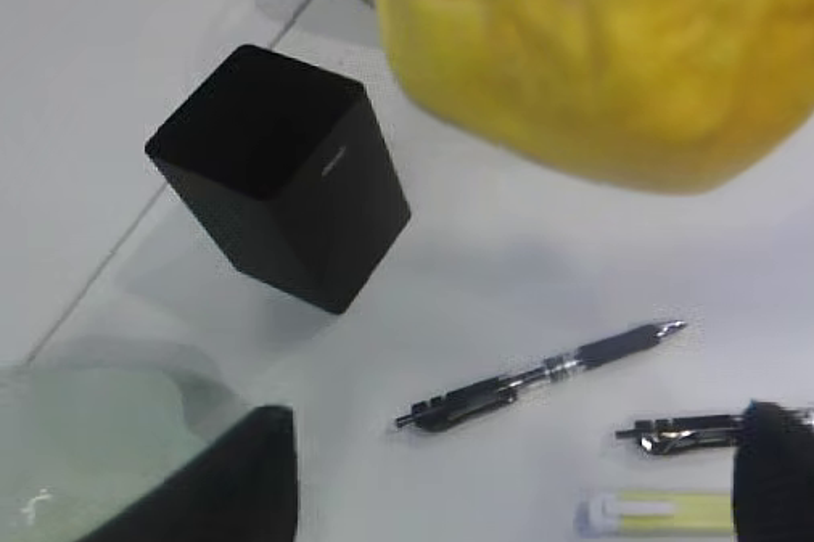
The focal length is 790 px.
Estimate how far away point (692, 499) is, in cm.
33.4
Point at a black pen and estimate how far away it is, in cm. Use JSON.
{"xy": [439, 414], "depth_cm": 36.9}
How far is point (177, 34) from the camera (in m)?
0.545
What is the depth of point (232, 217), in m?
0.365
